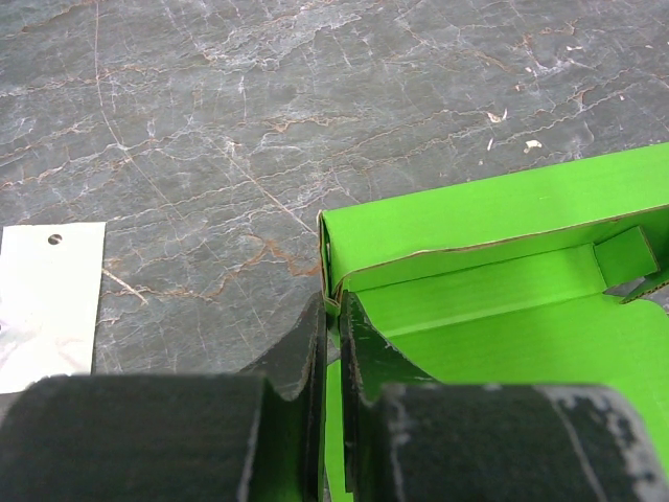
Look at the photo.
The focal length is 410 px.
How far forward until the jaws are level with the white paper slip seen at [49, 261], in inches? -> Around 1.6 in
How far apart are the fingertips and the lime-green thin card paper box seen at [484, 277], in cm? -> Around 7.8 cm
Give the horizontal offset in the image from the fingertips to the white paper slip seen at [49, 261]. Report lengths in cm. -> 13.6 cm left
